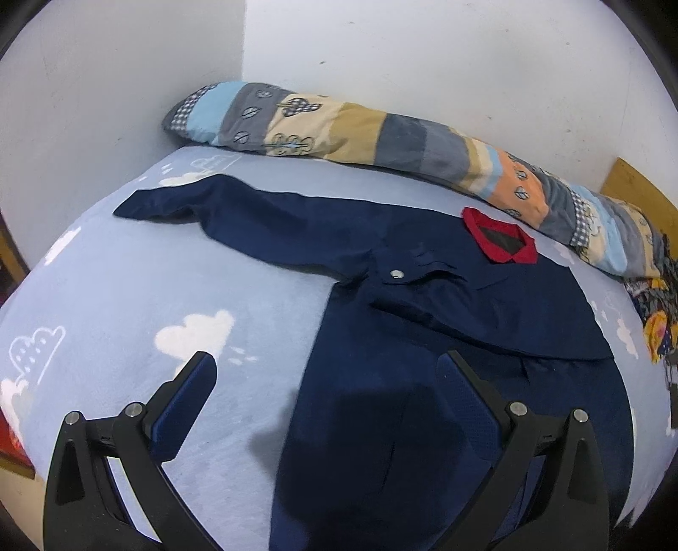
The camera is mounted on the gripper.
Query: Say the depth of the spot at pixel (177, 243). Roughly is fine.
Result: 13 in
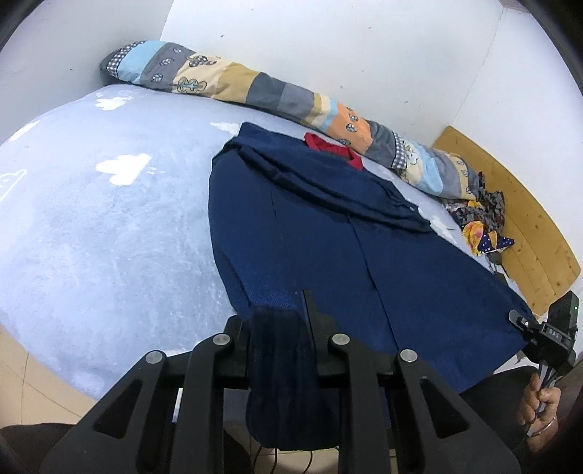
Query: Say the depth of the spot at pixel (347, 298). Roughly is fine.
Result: 9 in
